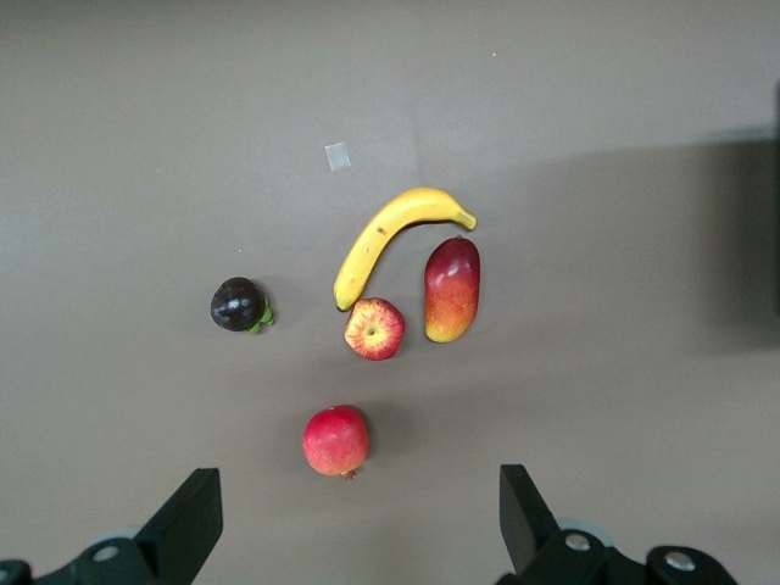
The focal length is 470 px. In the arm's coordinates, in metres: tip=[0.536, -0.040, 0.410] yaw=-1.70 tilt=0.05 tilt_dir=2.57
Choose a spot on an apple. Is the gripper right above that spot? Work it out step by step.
Apple: at (374, 328)
Where the gripper would land: (391, 310)
Error right in the picture ≈ -0.019 m
Error up in the picture ≈ -0.018 m
Picture right, in the arm's axes = (cos(yaw), sin(yaw)) = (cos(-1.70), sin(-1.70)) = (-0.129, -0.992)
Picture up, in the arm's axes = (-sin(yaw), cos(yaw)) = (0.992, -0.129)
Move = error right × picture right + error up × picture up = -0.019 × (-0.129, -0.992) + (-0.018) × (0.992, -0.129) = (-0.015, 0.021) m
Target = tip + move = (0.536, -0.040) + (-0.015, 0.021) = (0.521, -0.019) m
Distance to move = √((-0.015)² + 0.021²) = 0.026 m
Lined up (within 0.02 m)? 0.026 ≥ 0.02, so no
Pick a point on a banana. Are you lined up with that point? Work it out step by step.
Banana: at (423, 204)
Where the gripper would land: (391, 310)
Error right in the picture ≈ 0.038 m
Error up in the picture ≈ 0.118 m
Picture right, in the arm's axes = (cos(yaw), sin(yaw)) = (cos(-1.70), sin(-1.70)) = (-0.129, -0.992)
Picture up, in the arm's axes = (-sin(yaw), cos(yaw)) = (0.992, -0.129)
Move = error right × picture right + error up × picture up = 0.038 × (-0.129, -0.992) + 0.118 × (0.992, -0.129) = (0.112, -0.053) m
Target = tip + move = (0.536, -0.040) + (0.112, -0.053) = (0.648, -0.093) m
Distance to move = √(0.112² + (-0.053)²) = 0.124 m
Lined up (within 0.02 m)? 0.124 ≥ 0.02, so no
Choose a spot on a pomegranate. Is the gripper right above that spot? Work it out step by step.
Pomegranate: at (334, 433)
Where the gripper would land: (391, 310)
Error right in the picture ≈ -0.068 m
Error up in the picture ≈ -0.139 m
Picture right, in the arm's axes = (cos(yaw), sin(yaw)) = (cos(-1.70), sin(-1.70)) = (-0.129, -0.992)
Picture up, in the arm's axes = (-sin(yaw), cos(yaw)) = (0.992, -0.129)
Move = error right × picture right + error up × picture up = -0.068 × (-0.129, -0.992) + (-0.139) × (0.992, -0.129) = (-0.129, 0.085) m
Target = tip + move = (0.536, -0.040) + (-0.129, 0.085) = (0.407, 0.045) m
Distance to move = √((-0.129)² + 0.085²) = 0.154 m
Lined up (within 0.02 m)? 0.154 ≥ 0.02, so no
